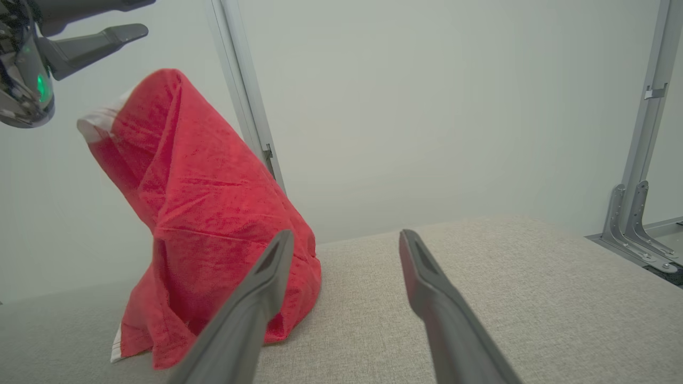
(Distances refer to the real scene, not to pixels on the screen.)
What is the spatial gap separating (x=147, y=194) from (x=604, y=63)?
934 mm

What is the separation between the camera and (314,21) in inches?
22.42

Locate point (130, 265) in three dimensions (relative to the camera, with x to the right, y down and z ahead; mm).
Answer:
(-610, 152, 749)

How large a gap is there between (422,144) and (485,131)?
0.16 meters

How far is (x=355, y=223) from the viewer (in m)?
0.74

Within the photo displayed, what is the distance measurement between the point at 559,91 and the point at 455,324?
2.646ft

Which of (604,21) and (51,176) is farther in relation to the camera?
(51,176)

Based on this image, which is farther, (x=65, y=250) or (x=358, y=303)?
(x=65, y=250)

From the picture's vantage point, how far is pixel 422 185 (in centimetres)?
70.0

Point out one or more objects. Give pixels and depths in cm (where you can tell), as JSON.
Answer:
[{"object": "metal post", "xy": [241, 80], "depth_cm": 61.6}, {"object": "peaked red garment", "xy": [213, 213]}]

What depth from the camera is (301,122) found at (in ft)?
2.11

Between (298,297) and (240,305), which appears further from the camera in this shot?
(298,297)

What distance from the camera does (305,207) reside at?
28.26 inches

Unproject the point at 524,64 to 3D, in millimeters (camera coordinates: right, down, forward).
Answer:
(427, -347, 596)

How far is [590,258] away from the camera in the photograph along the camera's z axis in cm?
29.9

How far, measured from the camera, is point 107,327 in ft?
1.01

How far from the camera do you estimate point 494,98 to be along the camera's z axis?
0.62 meters

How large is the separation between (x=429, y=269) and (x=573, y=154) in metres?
0.84
